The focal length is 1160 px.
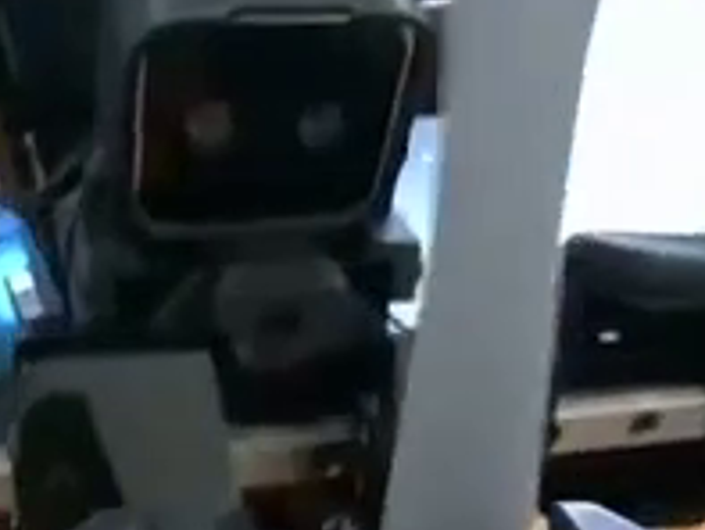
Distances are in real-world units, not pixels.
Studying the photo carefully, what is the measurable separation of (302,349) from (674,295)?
2.53 inches

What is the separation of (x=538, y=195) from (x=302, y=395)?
0.098 meters

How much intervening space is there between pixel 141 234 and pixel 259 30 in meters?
0.043

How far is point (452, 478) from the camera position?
0.116 m

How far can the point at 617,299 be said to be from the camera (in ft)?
0.679

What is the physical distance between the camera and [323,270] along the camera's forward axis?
0.206 metres

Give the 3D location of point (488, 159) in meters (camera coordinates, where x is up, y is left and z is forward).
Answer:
(0.010, -0.012, 0.112)

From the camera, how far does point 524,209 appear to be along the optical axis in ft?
0.367

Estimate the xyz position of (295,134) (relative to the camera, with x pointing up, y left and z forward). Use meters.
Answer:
(0.021, 0.010, 0.193)

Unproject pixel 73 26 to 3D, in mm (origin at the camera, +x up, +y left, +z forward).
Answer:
(47, 56, 234)

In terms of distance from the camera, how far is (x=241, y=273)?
202 mm

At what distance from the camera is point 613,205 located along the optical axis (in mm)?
2920

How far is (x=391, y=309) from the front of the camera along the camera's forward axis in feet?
0.718

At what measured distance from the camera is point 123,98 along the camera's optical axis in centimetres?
17.9

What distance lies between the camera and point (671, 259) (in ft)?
0.673

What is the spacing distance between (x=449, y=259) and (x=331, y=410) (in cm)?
9.5
